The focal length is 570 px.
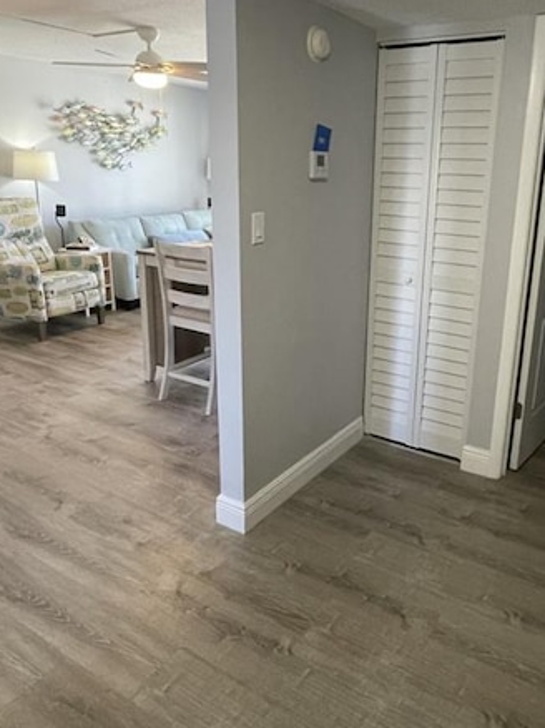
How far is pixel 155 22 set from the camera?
12.4 ft

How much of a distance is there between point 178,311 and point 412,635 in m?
2.33

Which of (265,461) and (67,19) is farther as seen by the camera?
(67,19)

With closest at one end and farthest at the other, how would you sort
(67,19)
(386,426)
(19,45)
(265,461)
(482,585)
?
(482,585) → (265,461) → (386,426) → (67,19) → (19,45)

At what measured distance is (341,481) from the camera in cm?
280

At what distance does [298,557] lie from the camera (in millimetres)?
2286

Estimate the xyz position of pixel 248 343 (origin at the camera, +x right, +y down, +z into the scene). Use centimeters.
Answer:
(-8, -9, 224)

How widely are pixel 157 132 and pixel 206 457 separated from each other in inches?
185

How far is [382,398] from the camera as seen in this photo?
3109 mm

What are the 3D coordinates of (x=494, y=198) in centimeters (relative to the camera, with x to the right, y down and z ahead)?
(101, -76, 244)

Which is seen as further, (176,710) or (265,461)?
(265,461)

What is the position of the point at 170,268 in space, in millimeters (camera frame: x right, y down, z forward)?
(-592, -591, 3485)

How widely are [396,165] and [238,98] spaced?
1.10 meters

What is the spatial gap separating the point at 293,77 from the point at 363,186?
759 mm

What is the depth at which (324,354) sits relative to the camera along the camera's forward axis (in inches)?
108

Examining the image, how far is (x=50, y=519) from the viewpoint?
2580 millimetres

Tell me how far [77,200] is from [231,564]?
484 centimetres

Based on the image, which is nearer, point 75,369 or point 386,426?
point 386,426

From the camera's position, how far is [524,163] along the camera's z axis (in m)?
2.31

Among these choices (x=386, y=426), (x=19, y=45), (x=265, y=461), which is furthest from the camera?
(x=19, y=45)

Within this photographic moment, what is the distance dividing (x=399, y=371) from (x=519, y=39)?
1.65 meters

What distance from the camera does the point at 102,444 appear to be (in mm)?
3201

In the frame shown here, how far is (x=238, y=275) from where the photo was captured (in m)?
2.12
